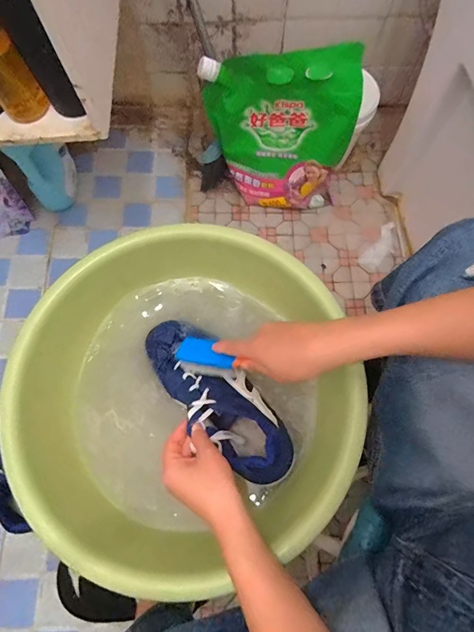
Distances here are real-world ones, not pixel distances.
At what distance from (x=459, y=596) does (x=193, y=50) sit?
1.024 m

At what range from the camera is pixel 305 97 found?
61.6 centimetres

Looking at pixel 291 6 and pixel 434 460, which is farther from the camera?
pixel 291 6

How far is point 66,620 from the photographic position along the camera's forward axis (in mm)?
588

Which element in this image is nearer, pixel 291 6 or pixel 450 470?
pixel 450 470

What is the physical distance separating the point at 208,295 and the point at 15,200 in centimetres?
52.1

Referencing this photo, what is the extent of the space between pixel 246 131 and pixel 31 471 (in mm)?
672

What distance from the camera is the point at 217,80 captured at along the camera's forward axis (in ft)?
2.038

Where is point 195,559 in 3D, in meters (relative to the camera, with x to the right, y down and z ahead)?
(-0.044, 0.259, 0.378)

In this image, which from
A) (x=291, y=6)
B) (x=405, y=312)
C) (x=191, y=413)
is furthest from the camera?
(x=291, y=6)

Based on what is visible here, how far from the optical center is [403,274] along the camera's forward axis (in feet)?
1.308

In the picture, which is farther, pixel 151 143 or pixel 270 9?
pixel 151 143

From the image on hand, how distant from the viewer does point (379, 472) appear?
0.439 m

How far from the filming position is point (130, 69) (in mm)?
824

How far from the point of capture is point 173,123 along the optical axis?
0.927 m

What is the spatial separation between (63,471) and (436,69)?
32.18 inches

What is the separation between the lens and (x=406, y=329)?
327 mm

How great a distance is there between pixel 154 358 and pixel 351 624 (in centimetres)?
36.8

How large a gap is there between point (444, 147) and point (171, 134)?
635mm

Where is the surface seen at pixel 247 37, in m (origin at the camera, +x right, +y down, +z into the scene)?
(0.022, -0.610, 0.773)

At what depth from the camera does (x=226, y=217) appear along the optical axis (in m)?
0.847

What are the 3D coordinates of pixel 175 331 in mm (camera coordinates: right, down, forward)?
(-90, 23, 515)

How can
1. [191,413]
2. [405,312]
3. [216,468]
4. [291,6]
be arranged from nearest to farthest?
[405,312], [216,468], [191,413], [291,6]
